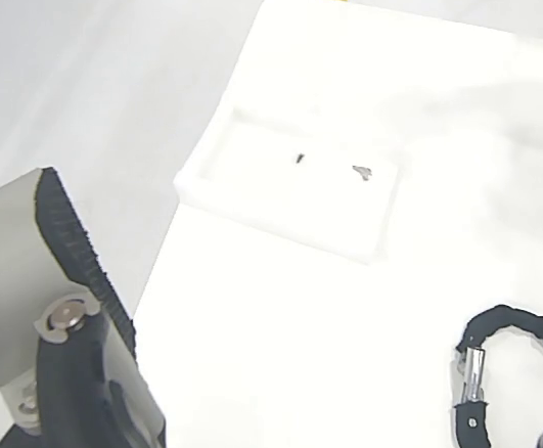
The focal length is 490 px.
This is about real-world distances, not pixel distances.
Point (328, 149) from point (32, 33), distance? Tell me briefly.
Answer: Looks like 1.456 m.
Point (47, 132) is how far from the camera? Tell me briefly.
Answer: Depth: 1.471 m.
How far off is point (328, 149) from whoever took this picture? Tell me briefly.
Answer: Approximately 0.641 m.
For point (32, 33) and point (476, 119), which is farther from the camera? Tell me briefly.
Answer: That's point (32, 33).
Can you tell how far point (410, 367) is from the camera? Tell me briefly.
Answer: It's roughly 0.527 m from the lens.
